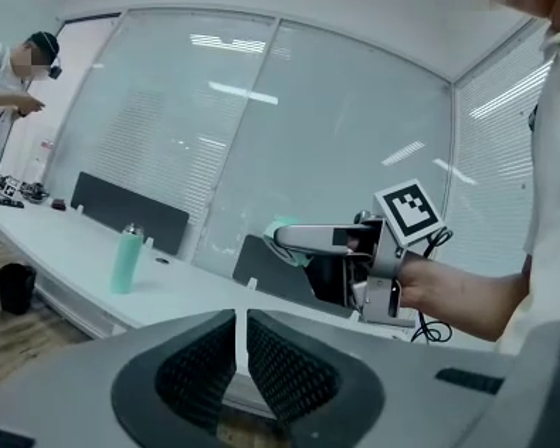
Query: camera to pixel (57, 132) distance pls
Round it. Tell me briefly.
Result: I'd say 0.95 m.
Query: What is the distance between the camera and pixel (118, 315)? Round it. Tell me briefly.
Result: The depth is 0.44 m.
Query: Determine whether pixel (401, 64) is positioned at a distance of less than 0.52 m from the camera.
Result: nope
